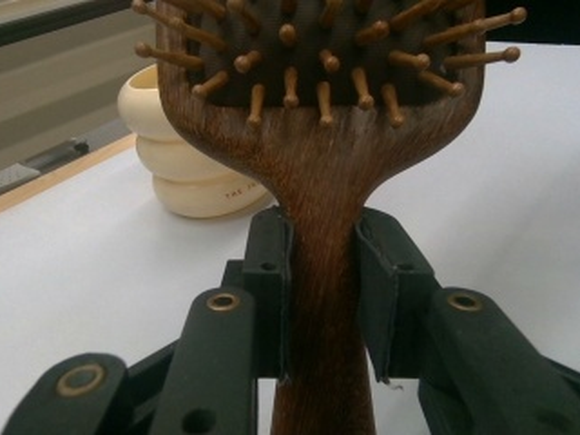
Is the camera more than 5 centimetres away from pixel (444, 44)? Yes
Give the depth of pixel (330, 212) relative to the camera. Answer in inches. 3.4 inches
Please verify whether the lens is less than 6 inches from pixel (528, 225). No
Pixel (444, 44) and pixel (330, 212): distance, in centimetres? 4.2 centimetres
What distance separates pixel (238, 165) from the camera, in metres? 0.089 metres
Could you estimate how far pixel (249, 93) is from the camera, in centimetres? 8.2 centimetres
